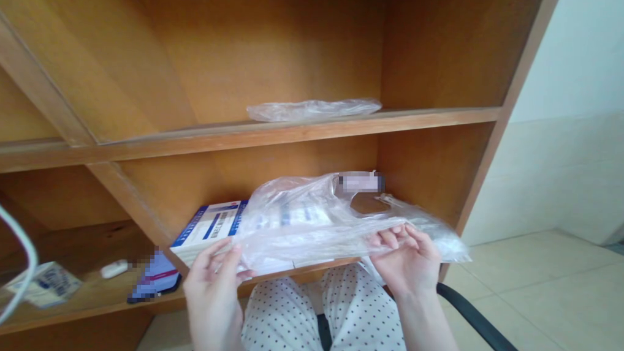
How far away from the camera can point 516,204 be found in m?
1.099

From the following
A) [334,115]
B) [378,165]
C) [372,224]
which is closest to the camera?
[372,224]

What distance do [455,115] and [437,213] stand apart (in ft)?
1.004

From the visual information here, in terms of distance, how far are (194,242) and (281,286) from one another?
0.383 metres

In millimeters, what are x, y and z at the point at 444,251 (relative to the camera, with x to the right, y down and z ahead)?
(260, 198, 381)

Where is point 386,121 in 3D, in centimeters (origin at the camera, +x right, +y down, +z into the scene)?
(9.8, -9.4, 26.4)

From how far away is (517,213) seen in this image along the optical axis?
1.137 m

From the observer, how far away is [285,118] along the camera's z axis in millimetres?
347

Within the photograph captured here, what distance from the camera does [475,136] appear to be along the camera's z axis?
1.096ft

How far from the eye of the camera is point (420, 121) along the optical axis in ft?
0.889

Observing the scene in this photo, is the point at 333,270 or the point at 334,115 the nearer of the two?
the point at 334,115

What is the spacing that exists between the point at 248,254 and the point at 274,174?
422 millimetres

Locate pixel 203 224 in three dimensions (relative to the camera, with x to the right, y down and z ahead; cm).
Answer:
(-18.6, 11.2, 34.0)

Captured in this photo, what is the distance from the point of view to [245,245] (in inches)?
9.70

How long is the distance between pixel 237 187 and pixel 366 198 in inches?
16.33

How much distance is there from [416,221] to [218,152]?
0.574 m

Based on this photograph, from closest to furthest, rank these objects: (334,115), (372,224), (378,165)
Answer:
(372,224)
(334,115)
(378,165)

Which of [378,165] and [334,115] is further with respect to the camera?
[378,165]

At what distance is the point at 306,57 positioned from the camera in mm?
521

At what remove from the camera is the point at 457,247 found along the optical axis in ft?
1.251

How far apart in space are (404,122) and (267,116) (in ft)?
0.698

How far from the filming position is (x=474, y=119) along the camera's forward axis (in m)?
0.287
